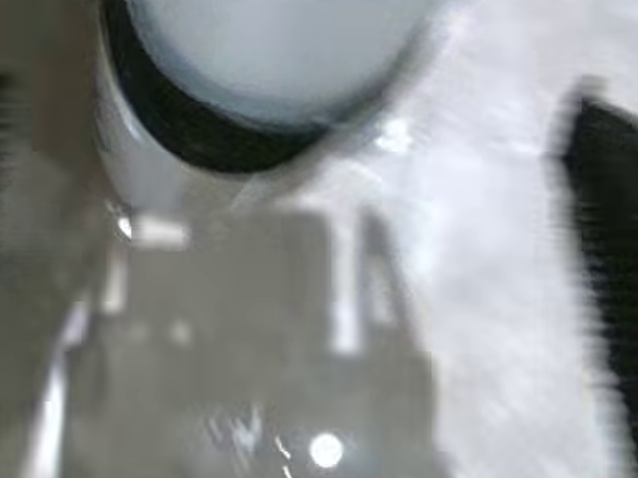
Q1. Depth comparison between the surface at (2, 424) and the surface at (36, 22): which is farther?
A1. The surface at (36, 22)

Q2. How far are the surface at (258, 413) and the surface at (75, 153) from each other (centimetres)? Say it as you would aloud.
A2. Eleven centimetres

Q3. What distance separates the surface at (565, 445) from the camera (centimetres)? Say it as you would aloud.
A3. Thirty-six centimetres

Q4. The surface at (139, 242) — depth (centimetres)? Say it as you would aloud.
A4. Thirty-four centimetres

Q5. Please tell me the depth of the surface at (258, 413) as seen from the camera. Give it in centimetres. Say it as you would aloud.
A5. Thirty-four centimetres

